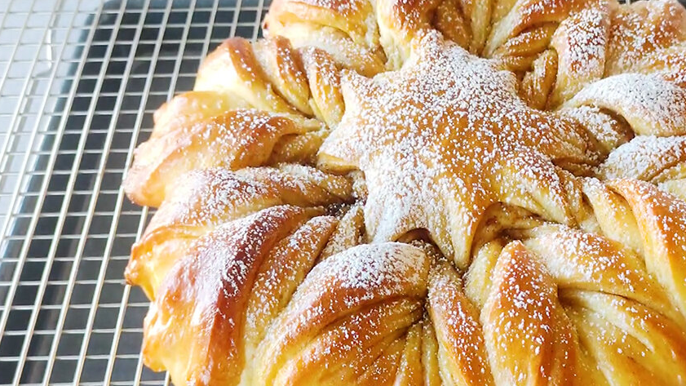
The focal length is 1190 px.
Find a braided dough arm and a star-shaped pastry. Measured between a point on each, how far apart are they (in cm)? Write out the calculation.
Braided dough arm: pixel (384, 372), depth ≈ 40.6 cm
Star-shaped pastry: pixel (453, 148), depth ≈ 44.3 cm
Difference in the image plane ≈ 8.2 cm
Depth difference = 44.3 - 40.6 = 3.7 cm
Distance = √(difference in the image plane² + depth difference²) = √(8.2² + 3.7²) = 9.0 cm
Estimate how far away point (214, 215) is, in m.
0.436
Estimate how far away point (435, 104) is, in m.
0.455
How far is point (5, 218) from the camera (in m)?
0.549
